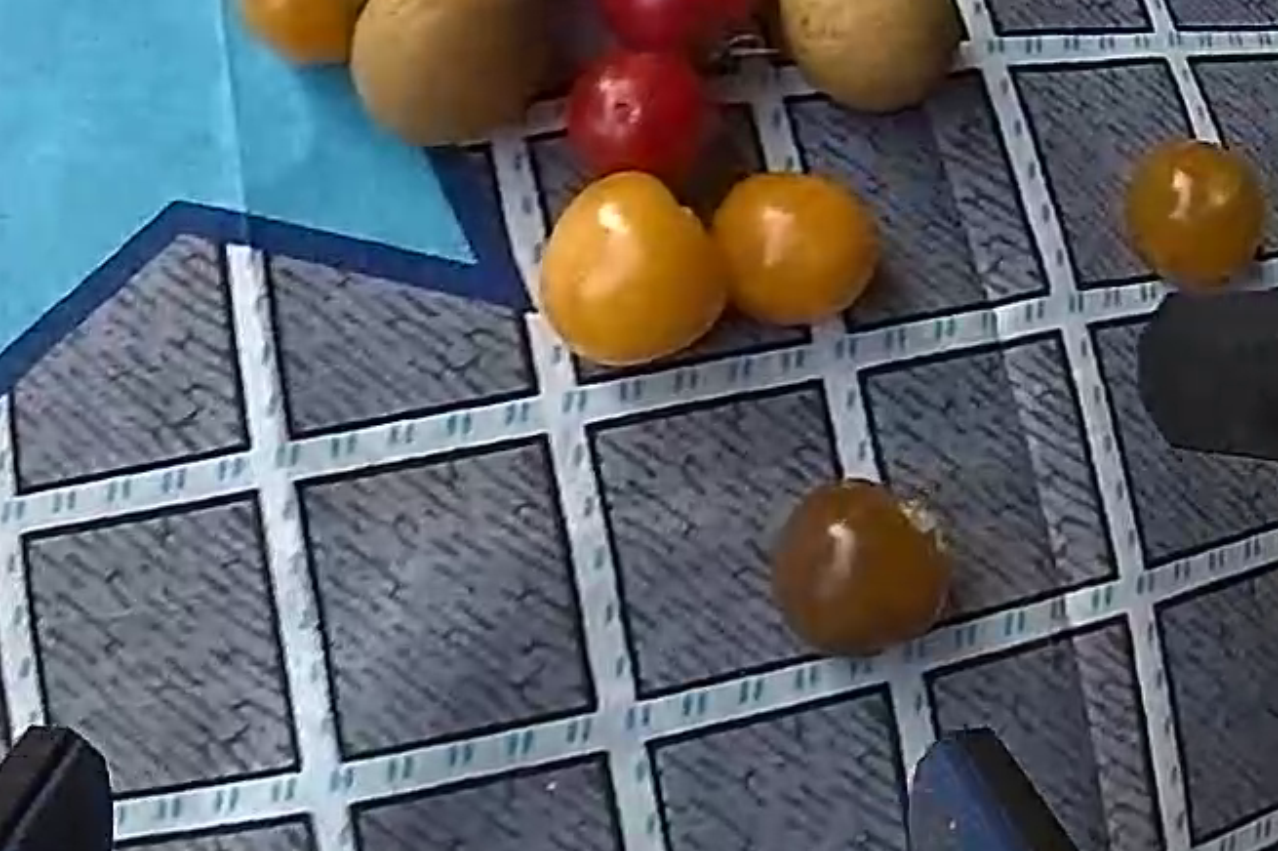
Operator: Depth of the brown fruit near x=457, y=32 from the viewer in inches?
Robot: 6.0 in
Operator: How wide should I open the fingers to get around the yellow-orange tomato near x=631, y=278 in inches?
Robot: 0.9 in
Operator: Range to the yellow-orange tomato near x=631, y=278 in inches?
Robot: 5.9 in
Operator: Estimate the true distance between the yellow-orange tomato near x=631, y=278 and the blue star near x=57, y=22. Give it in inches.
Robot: 4.0 in
